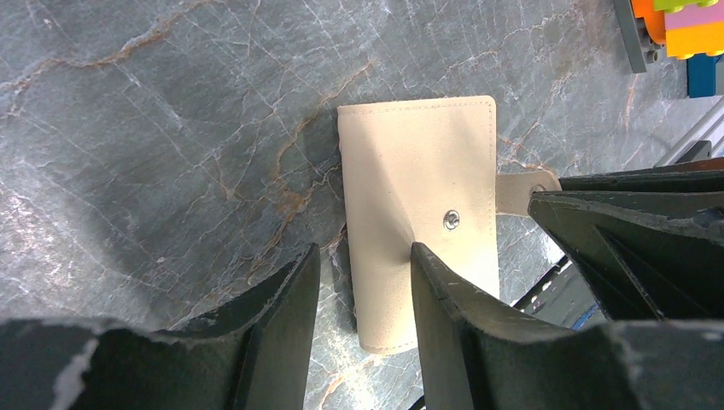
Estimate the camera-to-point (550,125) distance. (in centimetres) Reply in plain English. Around 23.8 cm.
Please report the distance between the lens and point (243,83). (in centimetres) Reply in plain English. I'd estimate 12.8 cm.
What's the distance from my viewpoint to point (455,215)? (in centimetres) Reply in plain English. Estimated at 16.3 cm.
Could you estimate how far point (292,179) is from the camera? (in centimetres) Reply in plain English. About 14.3 cm.
